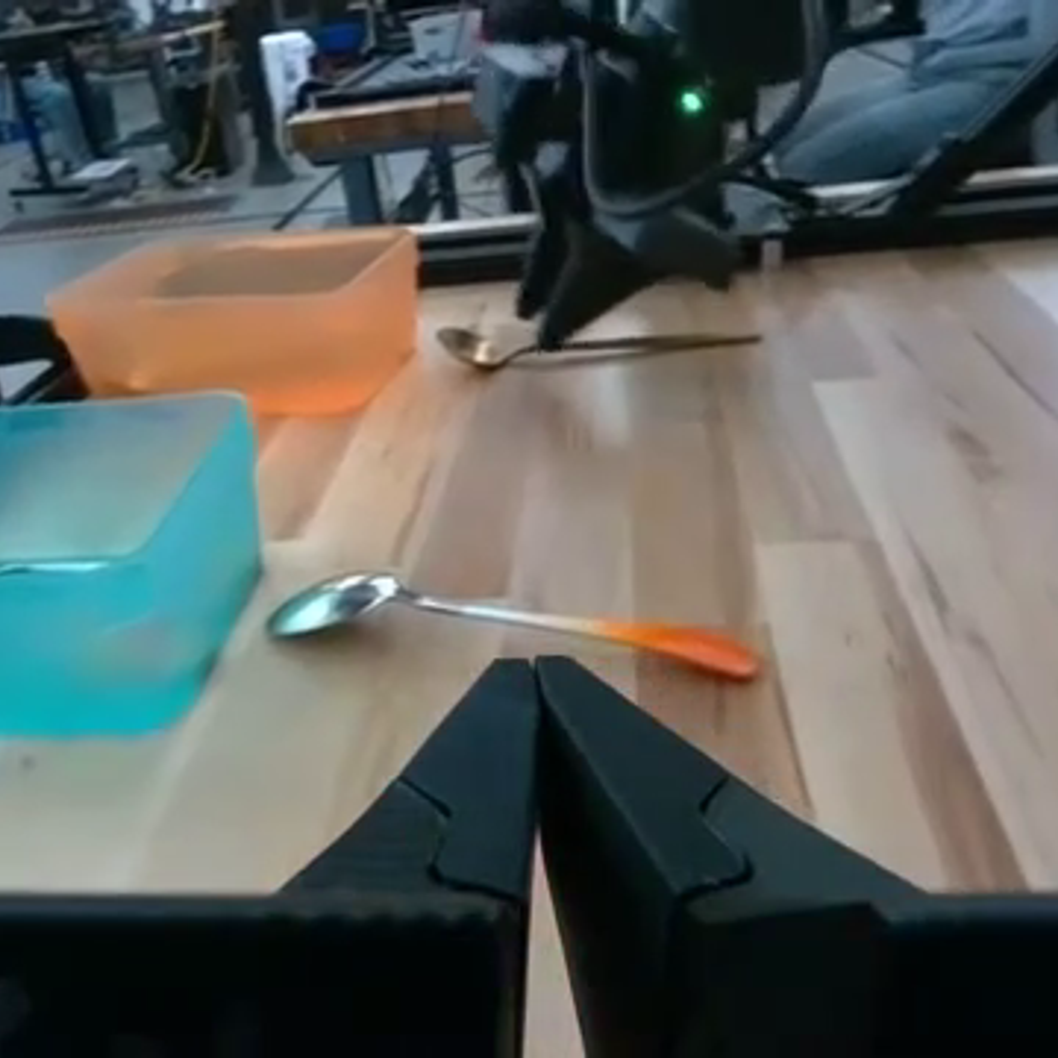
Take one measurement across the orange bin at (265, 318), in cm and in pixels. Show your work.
Real size ≈ 19.2 cm
Opposite edges: (62, 337), (417, 317)
Size in the image = √((417 - 62)² + (337 - 317)²) = 356 px
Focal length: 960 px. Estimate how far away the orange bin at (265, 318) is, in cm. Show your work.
Depth = focal length · real size / size in the image = 960 · 19.2 / 356 = 51.8 cm
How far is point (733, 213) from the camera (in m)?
0.619
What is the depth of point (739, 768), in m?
0.258
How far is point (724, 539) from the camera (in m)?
0.354
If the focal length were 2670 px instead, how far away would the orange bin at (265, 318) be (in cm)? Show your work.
Depth = focal length · real size / size in the image = 2670 · 19.2 / 356 = 144.0 cm
